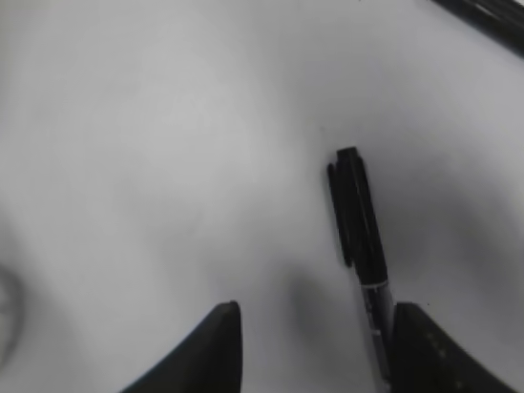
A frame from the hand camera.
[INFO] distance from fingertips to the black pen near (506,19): 12.4 centimeters
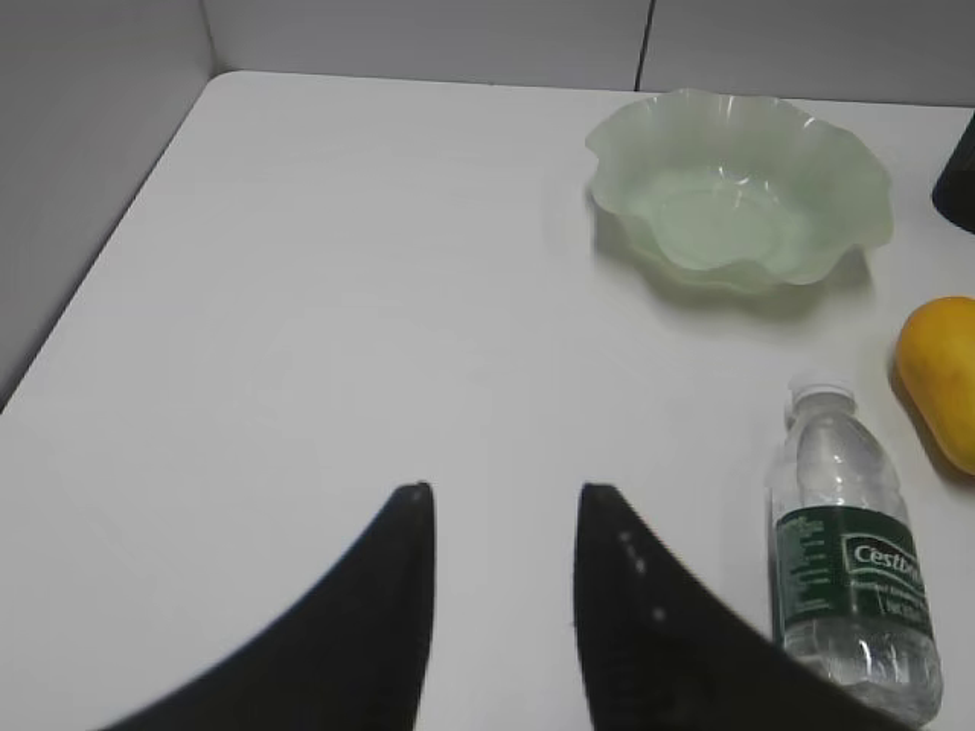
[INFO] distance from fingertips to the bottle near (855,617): 24.7 centimeters
